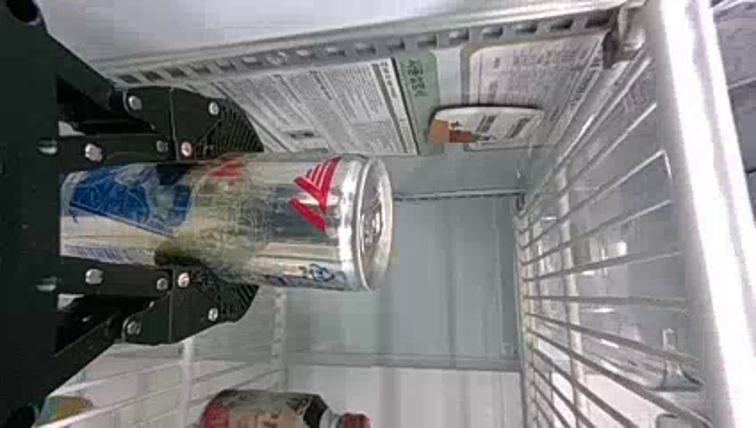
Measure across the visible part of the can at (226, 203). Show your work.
Physical size ≈ 4.5 cm
Endpoints: (225, 278), (227, 155)
Apparent size = sqrt((227 - 225)^2 + (278 - 155)^2) = 123 px
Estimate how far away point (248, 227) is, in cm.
13.0
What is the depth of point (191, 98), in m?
0.13
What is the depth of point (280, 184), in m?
0.13
